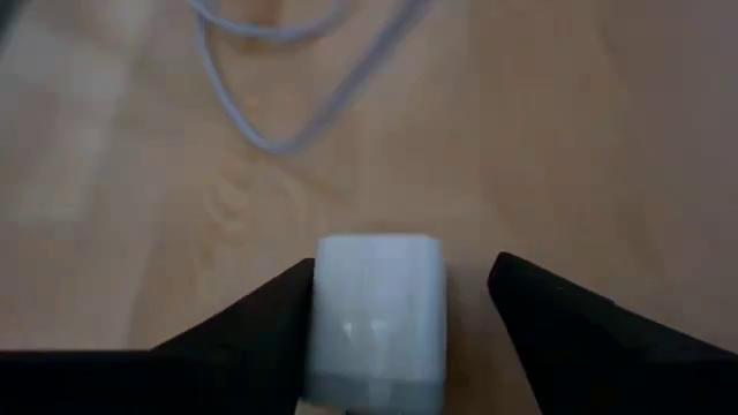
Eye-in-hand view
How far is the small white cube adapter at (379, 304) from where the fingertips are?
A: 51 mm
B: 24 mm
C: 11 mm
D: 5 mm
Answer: B: 24 mm
